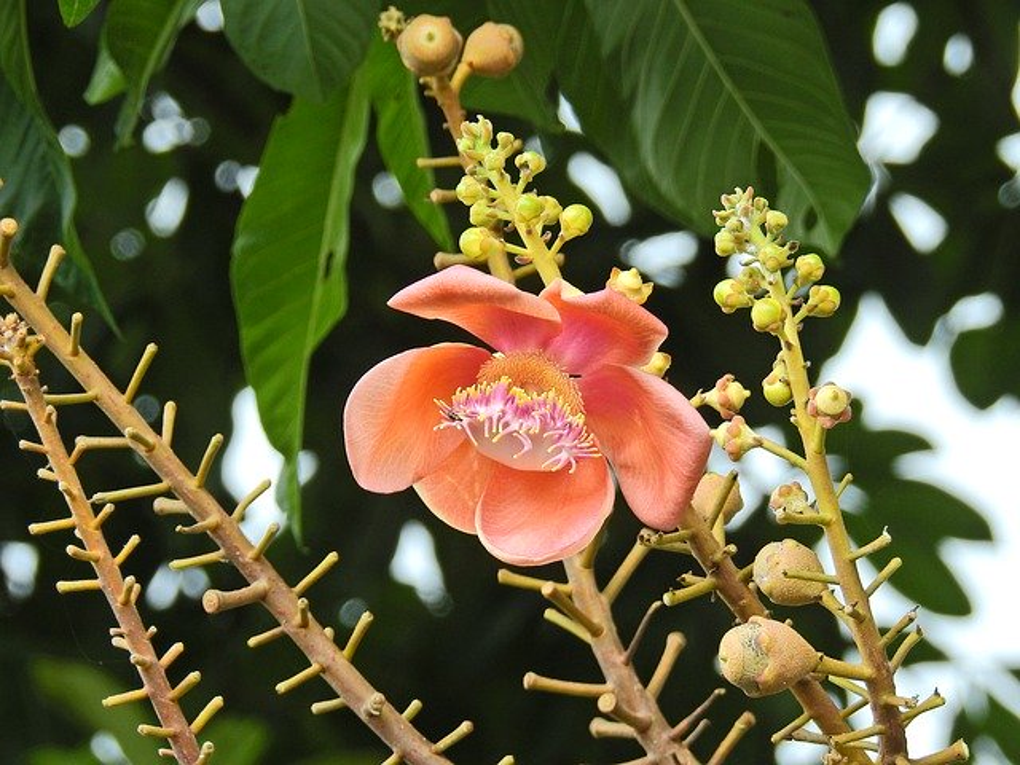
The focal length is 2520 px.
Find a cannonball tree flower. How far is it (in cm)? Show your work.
Position in the image: (526, 416)
Edge pixels: (354, 388), (708, 445)
Size in the image = √((708 - 354)² + (445 - 388)²) = 359 px
Physical size ≈ 8.9 cm
Depth = focal length × physical size / size in the image = 2520 × 8.9 / 359 = 62.5 cm
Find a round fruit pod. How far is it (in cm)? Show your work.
Position in the image: (765, 657)
Edge pixels: (719, 655), (818, 659)
Size in the image = √((818 - 719)² + (659 - 655)²) = 99 px
Physical size ≈ 2.2 cm
Depth = focal length × physical size / size in the image = 2520 × 2.2 / 99 = 56.0 cm
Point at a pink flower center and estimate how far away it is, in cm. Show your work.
Position in the image: (523, 413)
Edge pixels: (458, 389), (598, 448)
Size in the image = √((598 - 458)² + (448 - 389)²) = 152 px
Physical size ≈ 3.8 cm
Depth = focal length × physical size / size in the image = 2520 × 3.8 / 152 = 63.0 cm
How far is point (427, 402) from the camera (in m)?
0.635
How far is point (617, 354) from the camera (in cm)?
61.4
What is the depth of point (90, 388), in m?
0.581
